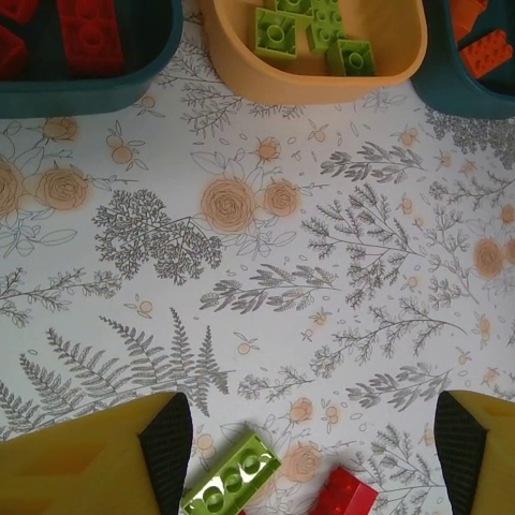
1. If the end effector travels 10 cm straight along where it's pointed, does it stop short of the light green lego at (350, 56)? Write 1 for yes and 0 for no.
1
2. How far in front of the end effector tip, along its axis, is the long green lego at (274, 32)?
28.3 cm.
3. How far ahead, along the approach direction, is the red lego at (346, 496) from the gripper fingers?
12.0 cm.
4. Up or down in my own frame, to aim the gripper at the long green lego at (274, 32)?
Up.
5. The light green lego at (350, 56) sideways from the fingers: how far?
3.3 cm right.
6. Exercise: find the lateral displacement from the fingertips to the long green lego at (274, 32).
2.6 cm left.
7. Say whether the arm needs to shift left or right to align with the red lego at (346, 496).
Right.
